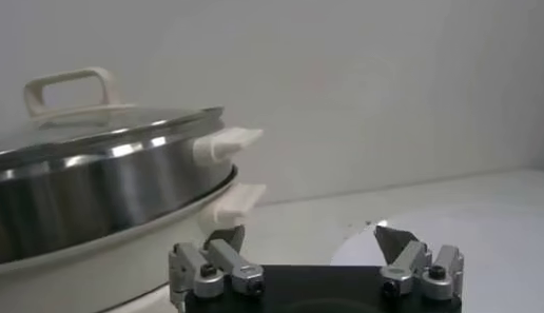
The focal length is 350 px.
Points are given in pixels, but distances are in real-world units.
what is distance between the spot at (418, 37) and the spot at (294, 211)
The distance is about 39.5 cm.
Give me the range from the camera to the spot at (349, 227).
Estimated at 54.6 cm.
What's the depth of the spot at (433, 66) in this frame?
Depth: 62.0 cm.
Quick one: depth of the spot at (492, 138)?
63.6 cm, roughly.
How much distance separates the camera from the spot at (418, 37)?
I'd estimate 61.2 cm.
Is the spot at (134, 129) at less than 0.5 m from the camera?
yes
